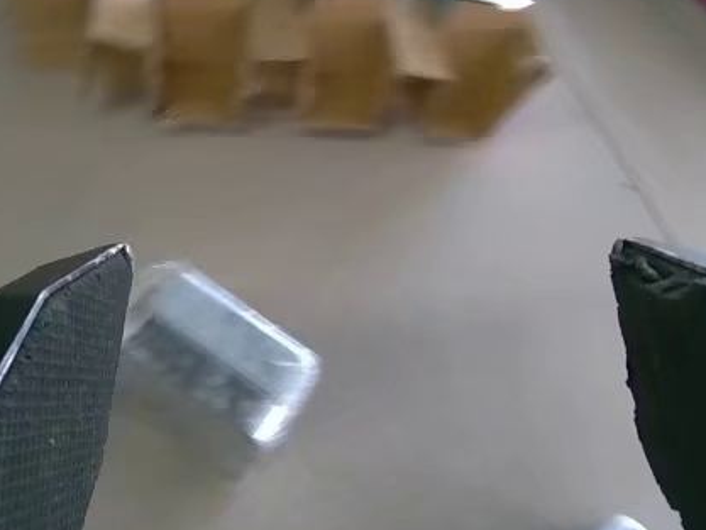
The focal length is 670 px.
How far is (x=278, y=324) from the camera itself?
0.192 m

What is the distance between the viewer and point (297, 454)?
0.179 meters

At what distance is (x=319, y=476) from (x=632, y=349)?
0.345 feet

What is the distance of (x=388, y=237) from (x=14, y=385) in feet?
0.536

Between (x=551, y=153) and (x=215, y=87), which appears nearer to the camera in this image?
(x=215, y=87)

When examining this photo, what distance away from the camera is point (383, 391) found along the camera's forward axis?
0.636ft

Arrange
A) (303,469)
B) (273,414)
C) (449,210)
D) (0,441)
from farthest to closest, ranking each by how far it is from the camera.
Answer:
(449,210)
(303,469)
(273,414)
(0,441)

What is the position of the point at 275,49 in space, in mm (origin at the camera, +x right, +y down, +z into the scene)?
(-23, -63, 193)

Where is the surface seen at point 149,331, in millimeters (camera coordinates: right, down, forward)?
(-45, 14, 145)

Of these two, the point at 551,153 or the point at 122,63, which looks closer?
the point at 122,63

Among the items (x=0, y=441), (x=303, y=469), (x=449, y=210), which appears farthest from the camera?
(x=449, y=210)

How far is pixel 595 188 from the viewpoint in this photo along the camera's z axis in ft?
0.840

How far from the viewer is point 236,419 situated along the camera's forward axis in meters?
0.142

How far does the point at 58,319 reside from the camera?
73 mm

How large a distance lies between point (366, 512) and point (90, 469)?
4.28 inches

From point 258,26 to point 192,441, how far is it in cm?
11.9

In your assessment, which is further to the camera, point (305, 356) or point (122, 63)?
point (122, 63)

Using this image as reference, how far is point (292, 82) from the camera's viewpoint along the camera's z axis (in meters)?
0.199

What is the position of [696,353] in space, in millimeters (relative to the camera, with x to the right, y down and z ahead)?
(39, 10, 78)

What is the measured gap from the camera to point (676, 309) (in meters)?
0.083

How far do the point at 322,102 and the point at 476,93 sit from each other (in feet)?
0.179

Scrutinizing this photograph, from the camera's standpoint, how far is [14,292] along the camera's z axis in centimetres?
7.2

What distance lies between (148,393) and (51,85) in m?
0.111
